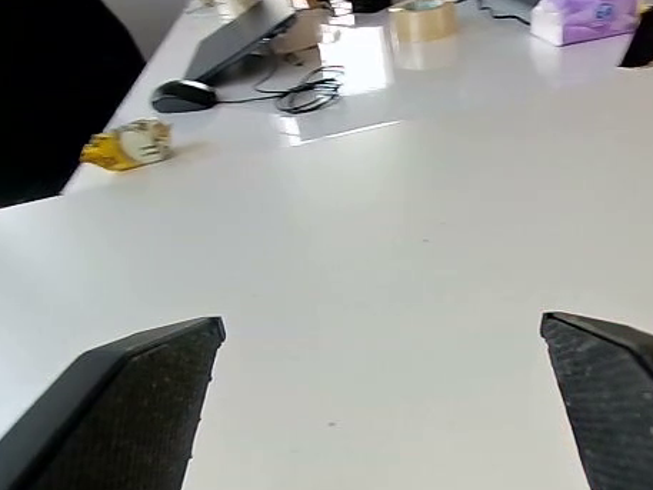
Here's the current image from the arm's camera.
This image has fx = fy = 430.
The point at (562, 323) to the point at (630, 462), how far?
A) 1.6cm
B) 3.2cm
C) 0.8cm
B) 3.2cm
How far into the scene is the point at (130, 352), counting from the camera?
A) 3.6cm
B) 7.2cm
B) 7.2cm
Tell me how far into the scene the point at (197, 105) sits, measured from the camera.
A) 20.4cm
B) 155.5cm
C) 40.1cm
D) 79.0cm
D) 79.0cm
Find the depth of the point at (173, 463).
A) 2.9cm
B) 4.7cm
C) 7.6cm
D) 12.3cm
C) 7.6cm
